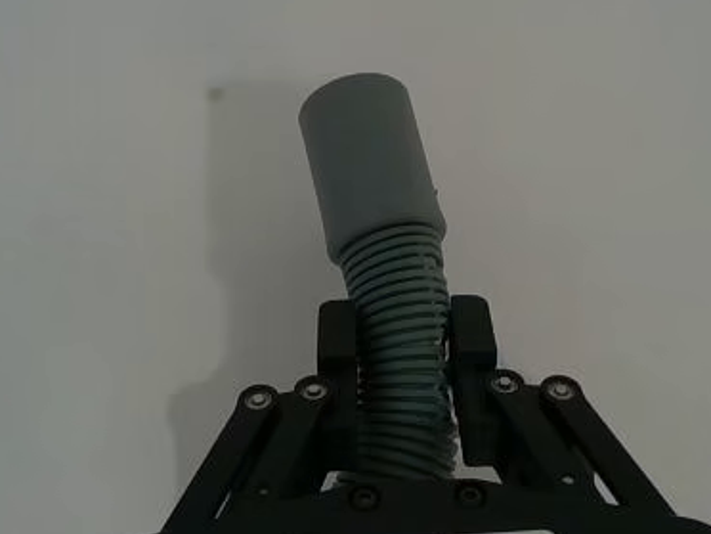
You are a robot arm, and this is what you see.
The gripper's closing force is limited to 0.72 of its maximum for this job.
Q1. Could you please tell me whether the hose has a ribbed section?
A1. Yes, the hose has a ribbed section below its smooth end.

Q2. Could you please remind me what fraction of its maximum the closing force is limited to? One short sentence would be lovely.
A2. The closing force is limited to 0.72 of its maximum.

Q3. Is the separation between the plain grey socket cuff seen at (373,155) and the camera under 8.1 centimeters? Return a boolean.
A3. False

Q4. Tell me how far into the scene point (591,324) sits, measured from the camera.
A4. 19.5 centimeters.

Q5. Please tell me the depth of the ribbed hose seen at (404,337) as seen from the camera.
A5. 16.1 centimeters.

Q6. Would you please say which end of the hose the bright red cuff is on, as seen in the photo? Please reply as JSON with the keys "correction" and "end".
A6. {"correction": "The cuff is grey, not bright red.", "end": "upper"}

Q7. Guess how far point (23,167) is from the lens.
A7. 20.7 centimeters.

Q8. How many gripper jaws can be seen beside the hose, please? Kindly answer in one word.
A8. Two

